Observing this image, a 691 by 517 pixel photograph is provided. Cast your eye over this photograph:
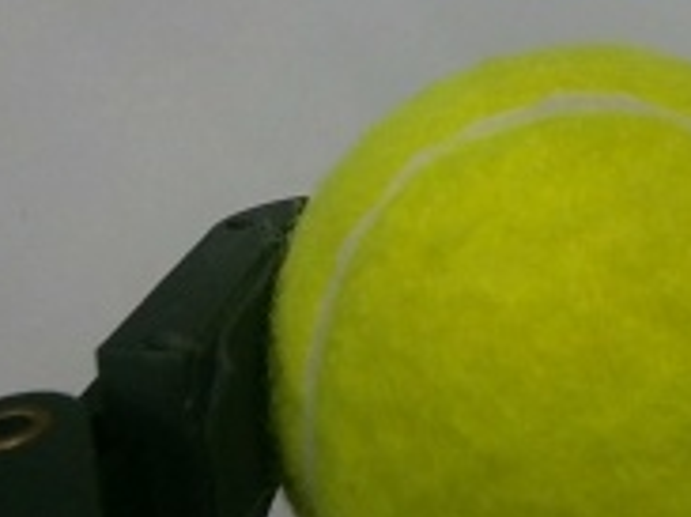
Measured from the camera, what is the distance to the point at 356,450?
2.60 inches

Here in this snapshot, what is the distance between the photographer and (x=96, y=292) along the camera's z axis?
0.179m

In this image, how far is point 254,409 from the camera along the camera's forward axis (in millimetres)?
78

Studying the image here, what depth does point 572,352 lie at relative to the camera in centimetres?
5.8

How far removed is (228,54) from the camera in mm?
196

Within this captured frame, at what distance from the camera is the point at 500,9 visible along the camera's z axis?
0.189 meters

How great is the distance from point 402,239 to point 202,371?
1.9cm

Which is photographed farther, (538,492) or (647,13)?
(647,13)

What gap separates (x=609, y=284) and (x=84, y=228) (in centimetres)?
14.6

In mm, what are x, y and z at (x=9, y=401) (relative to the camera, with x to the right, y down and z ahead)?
(-26, 11, 72)

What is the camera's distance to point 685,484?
57mm

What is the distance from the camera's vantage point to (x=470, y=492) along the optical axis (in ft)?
0.201

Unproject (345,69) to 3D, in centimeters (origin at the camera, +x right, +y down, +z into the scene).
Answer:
(0.0, -4.3, 19.0)

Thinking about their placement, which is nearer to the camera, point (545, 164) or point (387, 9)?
point (545, 164)

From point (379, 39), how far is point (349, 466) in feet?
0.466

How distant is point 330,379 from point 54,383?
0.390 ft
